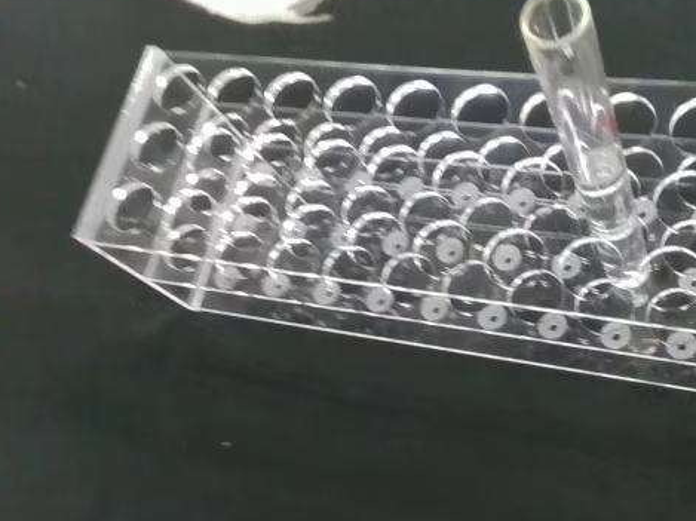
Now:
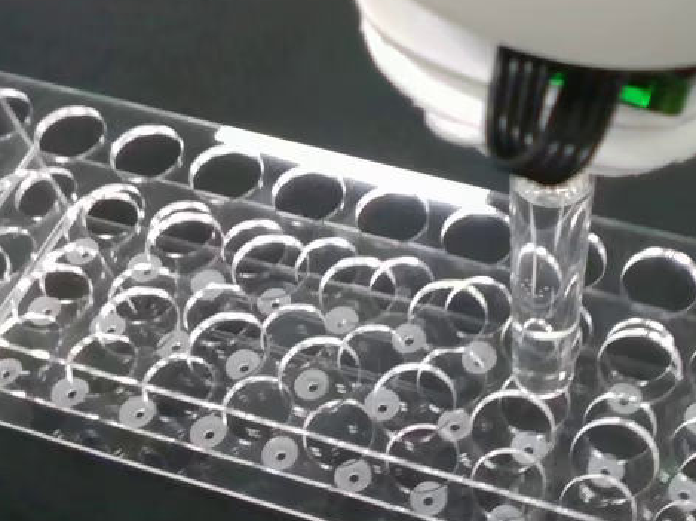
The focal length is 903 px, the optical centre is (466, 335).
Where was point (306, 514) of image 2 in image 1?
[462, 351]
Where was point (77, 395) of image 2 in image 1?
[282, 286]
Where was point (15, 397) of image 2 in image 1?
[239, 295]
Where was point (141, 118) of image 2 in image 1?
[280, 69]
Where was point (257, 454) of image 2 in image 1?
[417, 312]
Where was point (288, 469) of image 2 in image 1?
[441, 320]
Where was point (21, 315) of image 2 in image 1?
[231, 234]
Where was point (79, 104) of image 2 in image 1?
[234, 66]
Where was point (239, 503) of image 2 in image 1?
[413, 350]
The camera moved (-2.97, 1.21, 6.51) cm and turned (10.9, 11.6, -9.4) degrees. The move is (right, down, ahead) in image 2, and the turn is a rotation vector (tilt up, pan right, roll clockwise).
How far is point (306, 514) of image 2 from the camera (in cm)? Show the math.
Match in image 1: (462, 351)
Lens distortion: small
Corrected for the turn = (462, 351) rotated by (-10.9, -11.6, 9.4) degrees = (257, 511)
Disparity in x = 257 - 306 = -49 px
Pixels from centre = 257 - 466 = -209 px
Depth = (focal length * move right - pixels from centre * move ahead) / disparity = (903 * (-2.97) - (-209) * 6.51) / (-49) = (-2681.91 - (-1360.59)) / (-49) = -1321.32 / (-49) = 27.0 cm
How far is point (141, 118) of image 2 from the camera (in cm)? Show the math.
Match in image 1: (280, 69)
Lens distortion: small
Corrected for the turn = (280, 69) rotated by (-10.9, -11.6, 9.4) degrees = (125, 195)
Disparity in y = 195 - 118 = 77 px
Pixels from centre = 195 - 335 = -140 px
Depth = (focal length * move down - pixels from centre * move ahead) / disparity = (903 * 1.21 - (-140) * 6.51) / 77 = (1092.63 - (-911.4)) / 77 = 2004.03 / 77 = 26.0 cm
